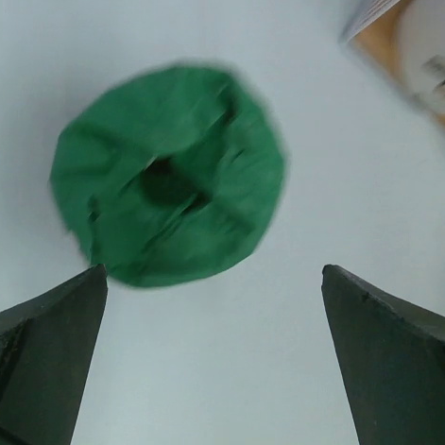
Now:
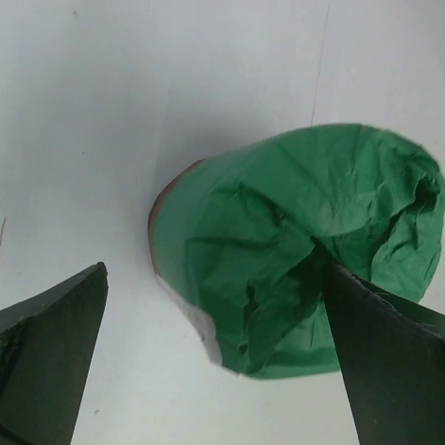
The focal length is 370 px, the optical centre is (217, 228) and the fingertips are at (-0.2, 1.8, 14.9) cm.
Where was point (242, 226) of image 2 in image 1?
[82, 157]
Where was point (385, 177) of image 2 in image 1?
[198, 98]
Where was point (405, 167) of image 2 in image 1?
[215, 89]
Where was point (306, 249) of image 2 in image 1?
[140, 166]
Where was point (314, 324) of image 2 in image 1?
[183, 237]
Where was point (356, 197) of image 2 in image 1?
[178, 119]
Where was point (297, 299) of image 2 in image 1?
[149, 212]
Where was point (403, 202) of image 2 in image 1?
[217, 114]
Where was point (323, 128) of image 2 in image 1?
[148, 73]
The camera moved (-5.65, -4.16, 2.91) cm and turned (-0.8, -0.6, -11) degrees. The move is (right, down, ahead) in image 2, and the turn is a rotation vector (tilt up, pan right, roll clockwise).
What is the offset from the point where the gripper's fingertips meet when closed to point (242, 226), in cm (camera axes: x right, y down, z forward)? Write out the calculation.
Same point in image 1: (82, 157)
Lens distortion: small
Corrected for the turn = (82, 157) rotated by (0.8, 0.6, 11) degrees = (102, 128)
Shift in x = 102 - 242 = -140 px
Pixels from centre = 102 - 217 = -115 px
Depth = (focal length * move right - pixels from centre * move ahead) / shift = (370 * (-5.65) - (-115) * 2.91) / (-140) = (-2090.5 - (-334.65)) / (-140) = -1755.85 / (-140) = 12.5 cm
Right of the camera = (x - centre x) * depth / focal length = (242 - 217) * 12.5 / 370 = 0.8 cm
Down from the camera = (y - centre y) * depth / focal length = (226 - 228) * 12.5 / 370 = -0.1 cm
From the fingertips = (right, down, depth) - fingertips = (0.8, -0.1, 12.5) - (-0.2, 1.8, 14.9) = (1.0, -1.9, -2.4) cm
Would the fingertips close on that exact spot? no
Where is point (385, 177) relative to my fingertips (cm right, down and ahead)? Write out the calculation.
Same point in image 1: (198, 98)
Lens distortion: small
Corrected for the turn = (198, 98) rotated by (0.8, 0.6, 11) degrees = (228, 91)
Shift in x = 228 - 385 = -157 px
Pixels from centre = 228 - 217 = 11 px
Depth = (focal length * move right - pixels from centre * move ahead) / shift = (370 * (-5.65) - 11 * 2.91) / (-157) = (-2090.5 - 32.01) / (-157) = -2122.51 / (-157) = 13.5 cm
Right of the camera = (x - centre x) * depth / focal length = (385 - 217) * 13.5 / 370 = 6.1 cm
Down from the camera = (y - centre y) * depth / focal length = (177 - 228) * 13.5 / 370 = -1.9 cm
From the fingertips = (right, down, depth) - fingertips = (6.1, -1.9, 13.5) - (-0.2, 1.8, 14.9) = (6.3, -3.7, -1.4) cm
Would the fingertips close on that exact spot? no
